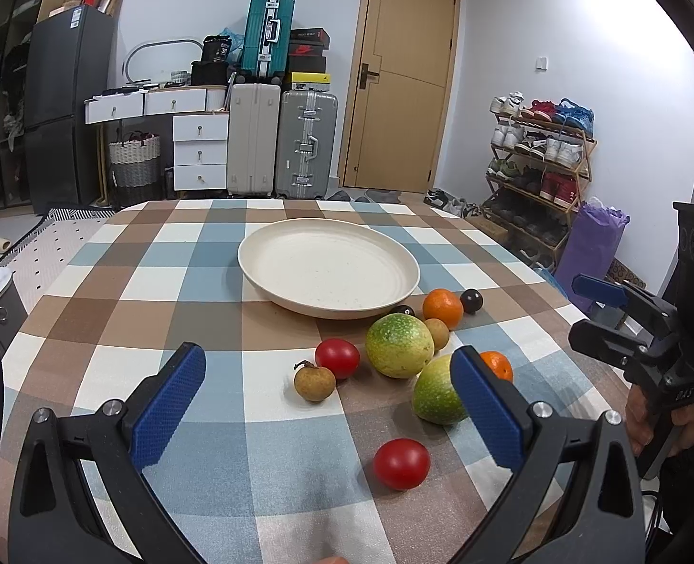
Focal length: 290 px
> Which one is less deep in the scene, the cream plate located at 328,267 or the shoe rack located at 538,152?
Should be the cream plate.
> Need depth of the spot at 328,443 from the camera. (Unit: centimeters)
Close to 18.2 cm.
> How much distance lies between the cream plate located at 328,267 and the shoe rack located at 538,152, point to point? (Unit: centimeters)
About 169.9 cm.
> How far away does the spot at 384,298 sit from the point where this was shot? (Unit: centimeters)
About 33.5 cm from the camera.
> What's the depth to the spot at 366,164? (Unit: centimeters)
Maybe 252.7 cm.
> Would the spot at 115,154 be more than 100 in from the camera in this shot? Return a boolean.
false
